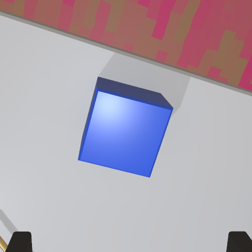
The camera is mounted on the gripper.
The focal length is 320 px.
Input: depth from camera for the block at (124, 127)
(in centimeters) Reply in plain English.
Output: The block at (124, 127) sits 17.7 centimeters from the camera.
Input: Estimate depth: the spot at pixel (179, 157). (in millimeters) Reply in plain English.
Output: The camera is separated from the spot at pixel (179, 157) by 232 millimeters.
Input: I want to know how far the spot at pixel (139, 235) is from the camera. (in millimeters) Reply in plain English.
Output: The distance from the camera to the spot at pixel (139, 235) is 249 millimeters.
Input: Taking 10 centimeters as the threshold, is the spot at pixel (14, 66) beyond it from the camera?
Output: Yes
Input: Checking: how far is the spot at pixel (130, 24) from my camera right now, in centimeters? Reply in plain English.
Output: Relative to the camera, the spot at pixel (130, 24) sits at a depth of 78.4 centimeters.
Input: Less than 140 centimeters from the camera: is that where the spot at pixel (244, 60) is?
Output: Yes
